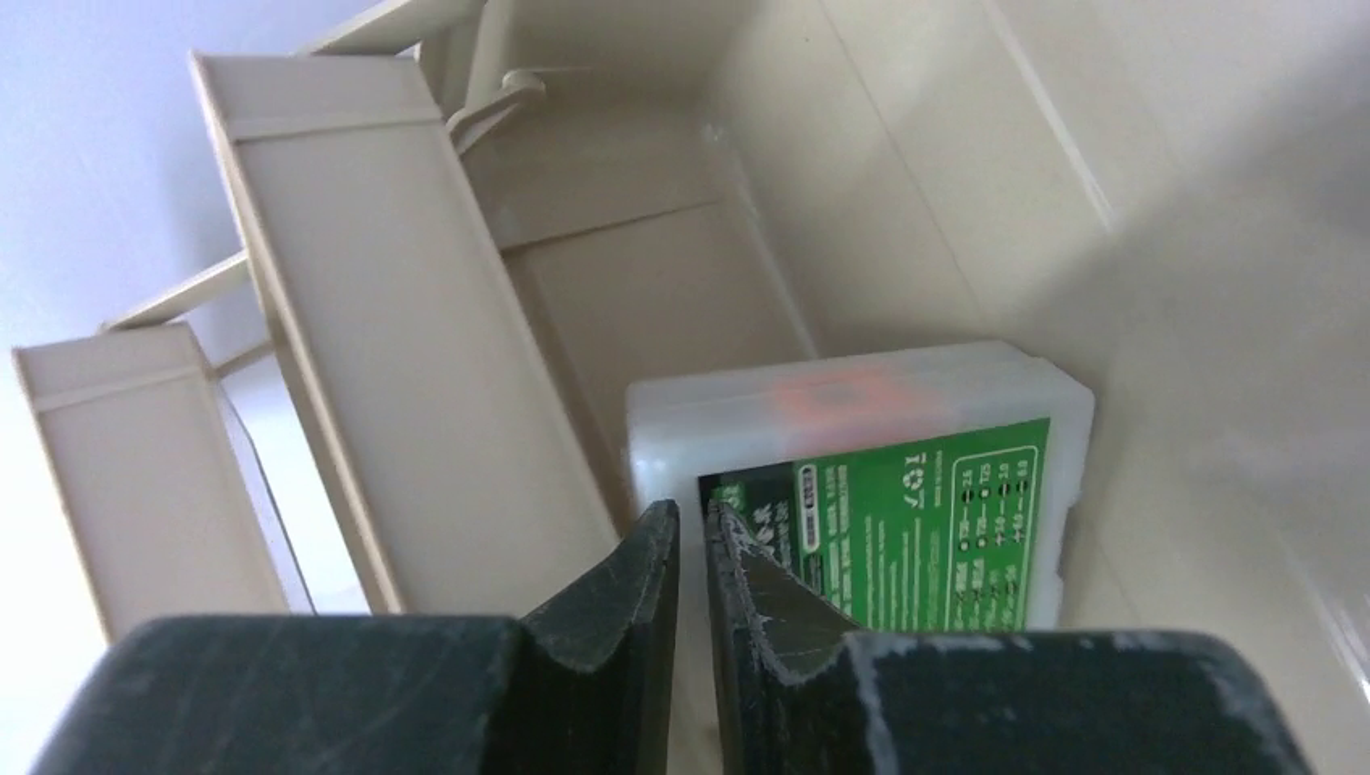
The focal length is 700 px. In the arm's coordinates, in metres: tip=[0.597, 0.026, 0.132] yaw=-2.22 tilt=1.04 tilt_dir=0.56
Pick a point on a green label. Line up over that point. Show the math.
Green label: pixel (897, 523)
Where the gripper would land: (689, 520)
Gap right in the picture ~ 0.020 m
Gap up in the picture ~ -0.005 m
Picture right, in the arm's axes = (cos(yaw), sin(yaw)) = (cos(-2.22), sin(-2.22)) = (-0.605, -0.797)
Picture up, in the arm's axes = (-sin(yaw), cos(yaw)) = (0.797, -0.605)
Move = gap right * picture right + gap up * picture up = 0.020 * (-0.605, -0.797) + (-0.005) * (0.797, -0.605) = (-0.016, -0.013) m
New position = tip + move = (0.597, 0.026) + (-0.016, -0.013) = (0.581, 0.013) m
Distance to move = sqrt((-0.016)**2 + (-0.013)**2) = 0.021 m
Already lined up (within 0.02 m)? 0.021 >= 0.02, so no
